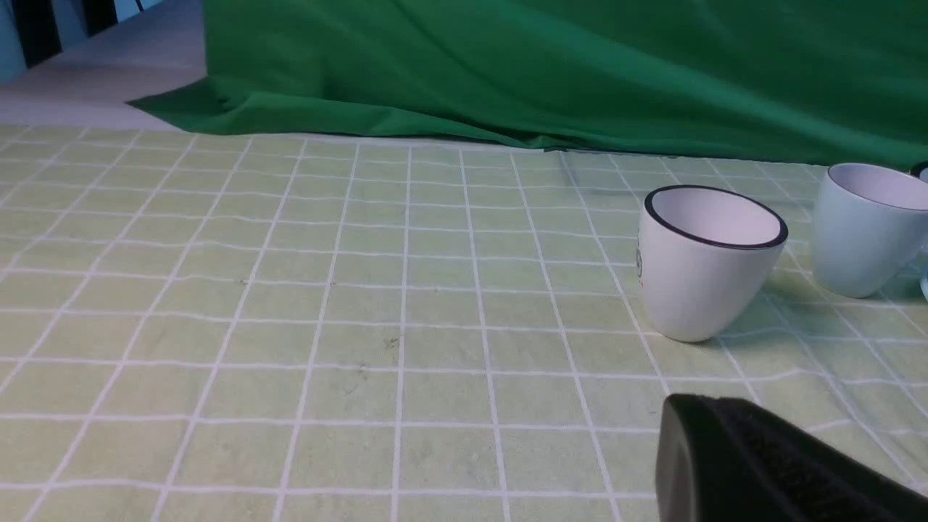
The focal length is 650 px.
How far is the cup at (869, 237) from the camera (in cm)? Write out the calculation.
Real span ≈ 9.1 cm
Endpoints: (869, 164), (869, 294)
Apparent span = 294 − 164 = 130 px
Distance from the camera = focal length × real span / apparent span = 650 × 9.1 / 130 = 45.5 cm
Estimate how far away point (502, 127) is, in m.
0.634
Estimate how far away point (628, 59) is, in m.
0.609
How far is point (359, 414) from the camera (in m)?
0.317
